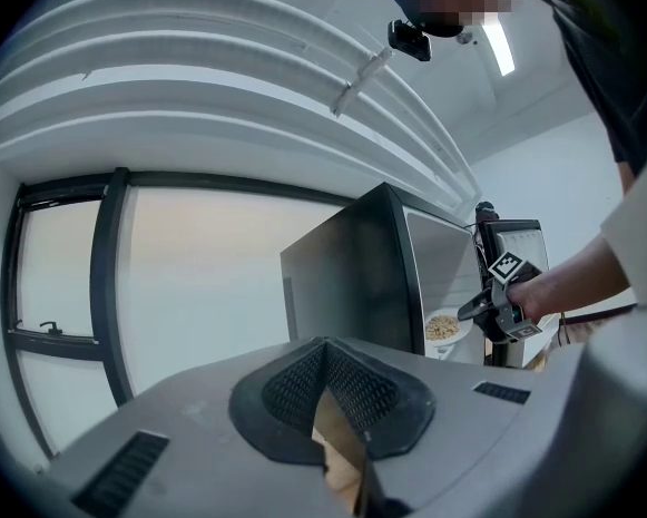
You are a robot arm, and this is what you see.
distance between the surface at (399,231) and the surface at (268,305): 83cm
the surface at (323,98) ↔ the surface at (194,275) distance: 107cm
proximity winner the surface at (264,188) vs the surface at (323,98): the surface at (323,98)
